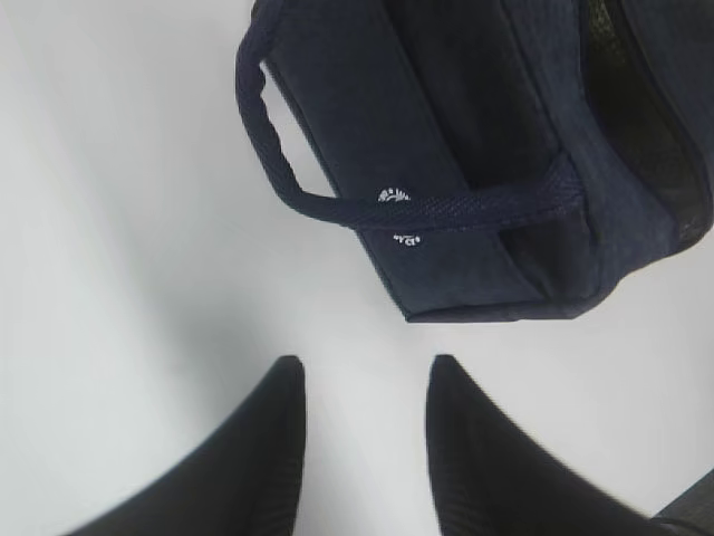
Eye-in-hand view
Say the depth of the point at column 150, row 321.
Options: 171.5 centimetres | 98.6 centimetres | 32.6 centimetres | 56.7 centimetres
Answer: 32.6 centimetres
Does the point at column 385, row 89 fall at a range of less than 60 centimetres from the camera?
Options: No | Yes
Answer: Yes
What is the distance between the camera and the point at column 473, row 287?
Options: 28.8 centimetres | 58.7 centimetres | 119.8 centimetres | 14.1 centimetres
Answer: 28.8 centimetres
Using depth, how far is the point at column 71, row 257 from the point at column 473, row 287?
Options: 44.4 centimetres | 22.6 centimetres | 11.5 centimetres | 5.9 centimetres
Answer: 22.6 centimetres
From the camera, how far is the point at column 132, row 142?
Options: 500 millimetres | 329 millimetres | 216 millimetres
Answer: 329 millimetres
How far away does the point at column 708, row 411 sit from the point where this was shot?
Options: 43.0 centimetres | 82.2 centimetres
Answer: 43.0 centimetres
